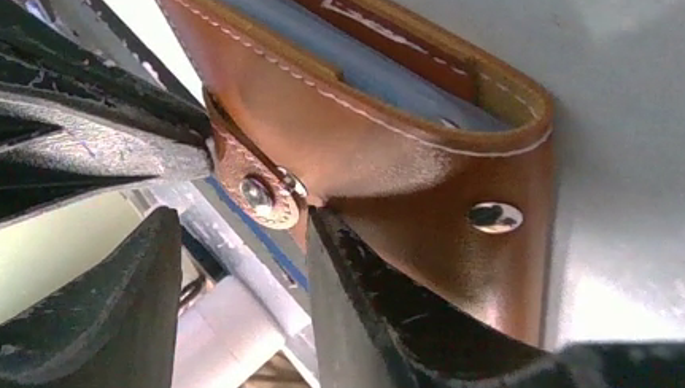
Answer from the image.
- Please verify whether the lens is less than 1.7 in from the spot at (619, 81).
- no
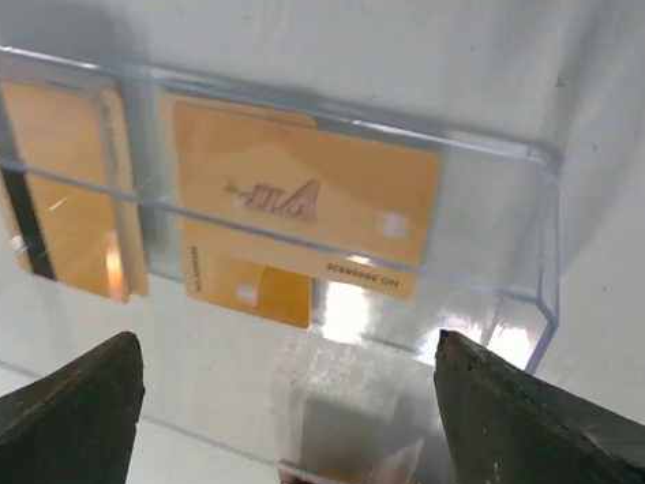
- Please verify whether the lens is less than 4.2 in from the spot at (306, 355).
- no
